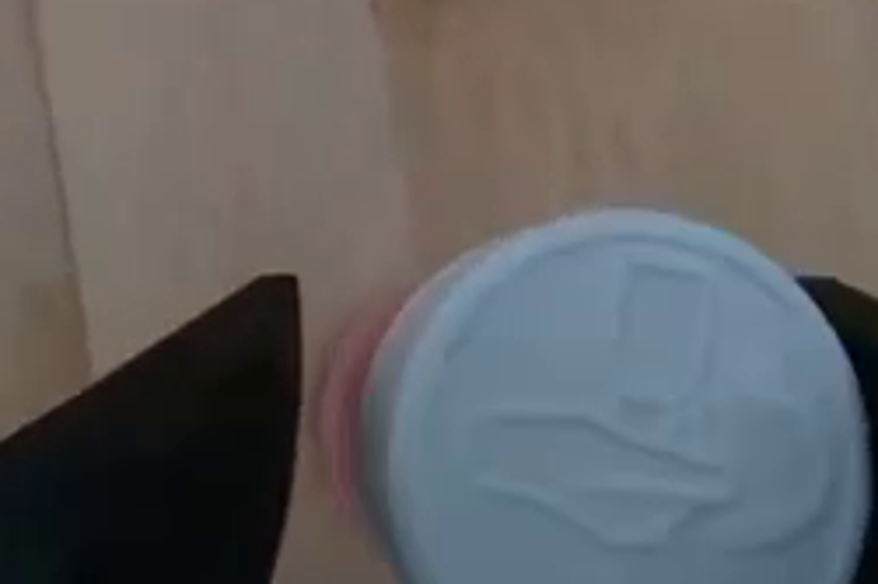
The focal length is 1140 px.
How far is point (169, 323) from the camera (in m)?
0.158
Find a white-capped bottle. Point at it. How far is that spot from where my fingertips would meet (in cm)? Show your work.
Where the fingertips would meet: at (557, 338), depth ≈ 11.0 cm
White-capped bottle: at (617, 470), depth ≈ 8.4 cm
Forward = object depth - fingertip depth = 8.4 - 11.0 = -2.6 cm
Right of the fingertips ≈ 0.2 cm
Down from the fingertips ≈ 0.5 cm
Total distance = √(forward² + right² + down²) = √((-2.6)² + 0.2² + 0.5²) = 2.7 cm
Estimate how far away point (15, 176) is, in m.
0.157
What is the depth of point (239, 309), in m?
0.096
